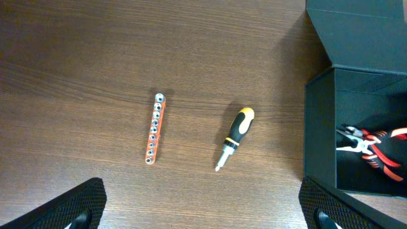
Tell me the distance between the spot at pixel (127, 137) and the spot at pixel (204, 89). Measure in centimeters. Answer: About 16.3 cm.
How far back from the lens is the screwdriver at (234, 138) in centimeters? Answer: About 34.1 cm.
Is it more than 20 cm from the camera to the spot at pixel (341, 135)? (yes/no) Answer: Yes.
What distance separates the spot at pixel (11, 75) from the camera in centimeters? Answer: About 37.7 cm.
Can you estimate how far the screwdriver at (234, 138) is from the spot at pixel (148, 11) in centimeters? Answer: About 30.5 cm.
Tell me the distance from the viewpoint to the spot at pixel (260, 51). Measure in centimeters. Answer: About 40.2 cm.
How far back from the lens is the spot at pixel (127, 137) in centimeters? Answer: About 36.1 cm.
